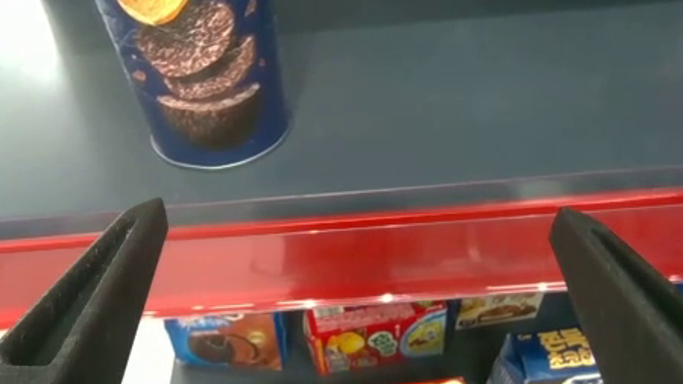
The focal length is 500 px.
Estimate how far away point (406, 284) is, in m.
0.21
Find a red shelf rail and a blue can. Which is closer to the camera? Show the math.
Red shelf rail: pixel (456, 251), depth: about 20.1 cm
Blue can: pixel (185, 15), depth: about 16.7 cm
Depths: 16.7 < 20.1
Closer: blue can
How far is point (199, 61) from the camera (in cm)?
17.9
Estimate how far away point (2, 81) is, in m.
0.28
